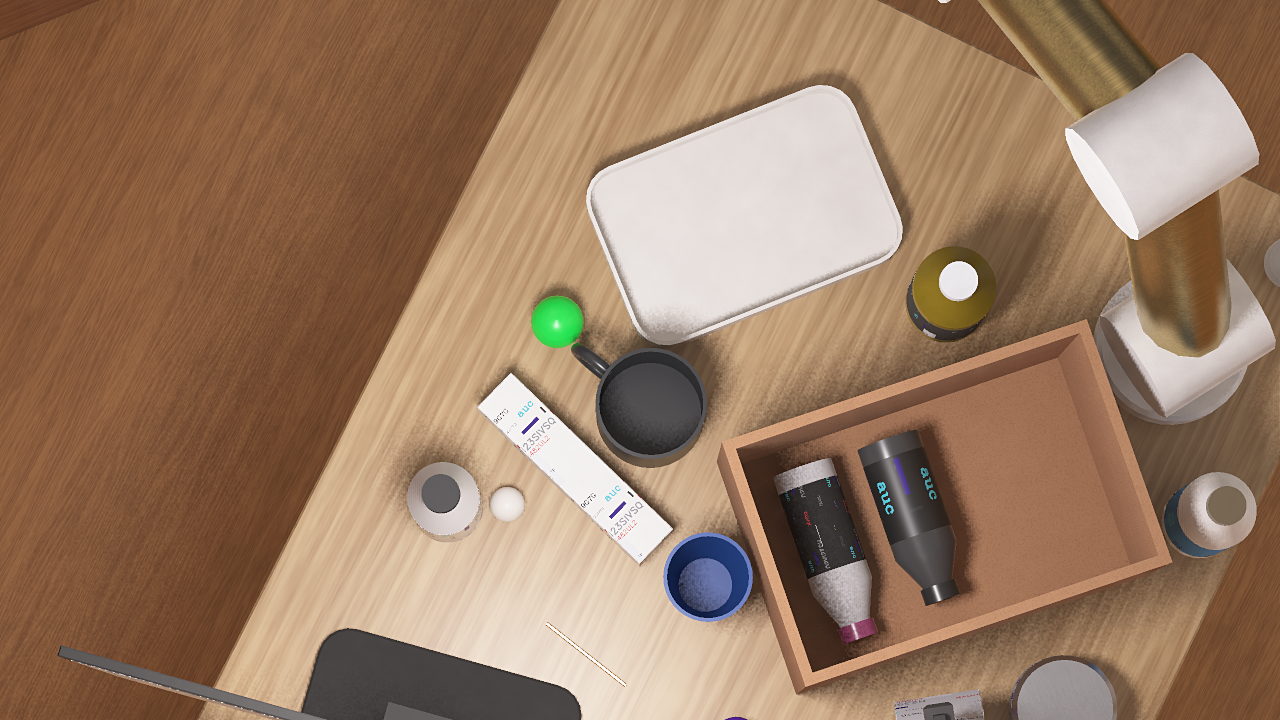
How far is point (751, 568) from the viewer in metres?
3.30

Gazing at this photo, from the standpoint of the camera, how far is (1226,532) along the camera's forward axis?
327.8 cm

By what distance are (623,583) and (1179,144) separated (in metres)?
0.68

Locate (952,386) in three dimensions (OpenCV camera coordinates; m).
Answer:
(0.250, 0.021, 3.354)

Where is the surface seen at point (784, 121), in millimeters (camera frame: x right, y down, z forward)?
(119, -196, 3445)

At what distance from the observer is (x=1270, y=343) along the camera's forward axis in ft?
10.80

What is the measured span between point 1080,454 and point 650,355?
0.36m

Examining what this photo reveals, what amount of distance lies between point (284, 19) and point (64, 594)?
0.60 m

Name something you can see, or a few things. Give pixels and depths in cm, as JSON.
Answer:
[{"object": "bottle", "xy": [950, 294], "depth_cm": 329.4}]

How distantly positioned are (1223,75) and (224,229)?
99.5 cm

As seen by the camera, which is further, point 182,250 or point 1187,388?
point 182,250

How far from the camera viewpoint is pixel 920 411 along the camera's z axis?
341.8 centimetres

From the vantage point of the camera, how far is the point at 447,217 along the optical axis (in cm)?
410.8

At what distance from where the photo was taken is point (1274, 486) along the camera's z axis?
4.08 metres

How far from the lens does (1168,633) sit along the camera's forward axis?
133.90 inches

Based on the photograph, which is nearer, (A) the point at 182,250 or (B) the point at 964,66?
(B) the point at 964,66

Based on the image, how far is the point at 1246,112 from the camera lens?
412.4 centimetres
